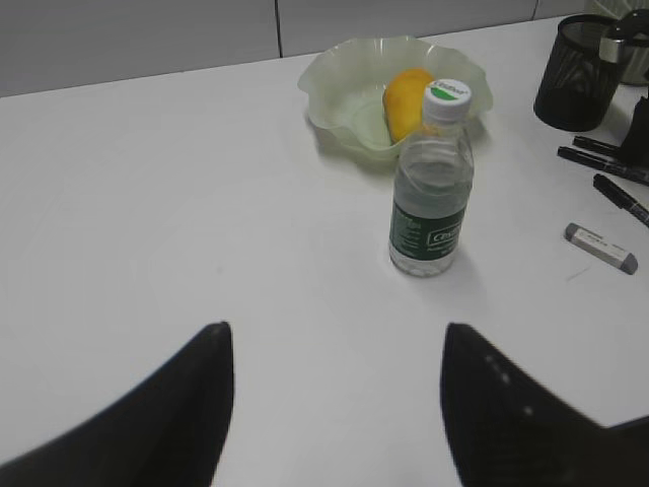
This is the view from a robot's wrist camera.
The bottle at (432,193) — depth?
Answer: Looks like 0.36 meters.
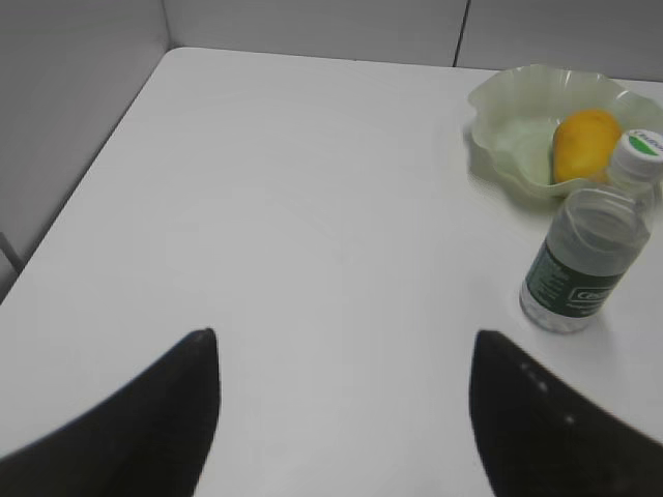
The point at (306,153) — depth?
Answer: Looks like 0.55 meters.
